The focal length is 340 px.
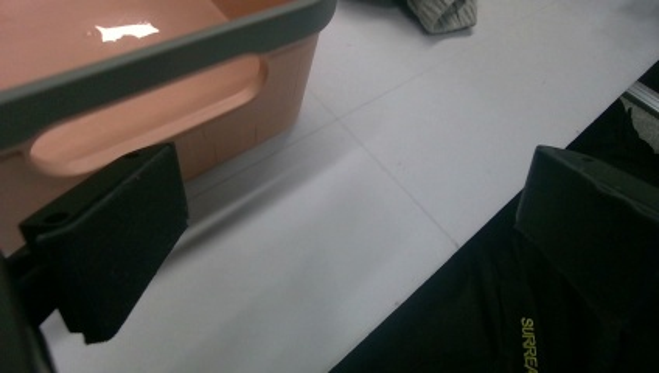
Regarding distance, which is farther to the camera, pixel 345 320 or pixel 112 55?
pixel 112 55

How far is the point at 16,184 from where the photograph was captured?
0.11 meters

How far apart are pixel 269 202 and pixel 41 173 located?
96 mm

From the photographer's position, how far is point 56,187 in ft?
0.37

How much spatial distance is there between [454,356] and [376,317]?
0.144ft

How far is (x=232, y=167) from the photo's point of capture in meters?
0.19

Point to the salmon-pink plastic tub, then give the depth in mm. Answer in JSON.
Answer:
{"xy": [157, 86], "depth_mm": 109}

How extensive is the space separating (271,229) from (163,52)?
0.10 meters

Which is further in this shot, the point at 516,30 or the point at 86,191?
the point at 516,30

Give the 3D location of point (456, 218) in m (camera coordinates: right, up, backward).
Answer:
(0.073, -0.018, -0.196)

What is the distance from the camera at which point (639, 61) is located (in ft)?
1.04

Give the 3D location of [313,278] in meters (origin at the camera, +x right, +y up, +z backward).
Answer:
(-0.008, -0.045, -0.165)

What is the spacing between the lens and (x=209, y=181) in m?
0.18

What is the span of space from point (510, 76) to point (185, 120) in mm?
252

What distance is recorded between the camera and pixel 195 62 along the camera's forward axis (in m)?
0.11

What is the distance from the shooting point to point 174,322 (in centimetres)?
14.6

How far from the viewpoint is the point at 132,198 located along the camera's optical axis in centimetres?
6.8

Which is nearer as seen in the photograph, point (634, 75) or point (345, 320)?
point (345, 320)
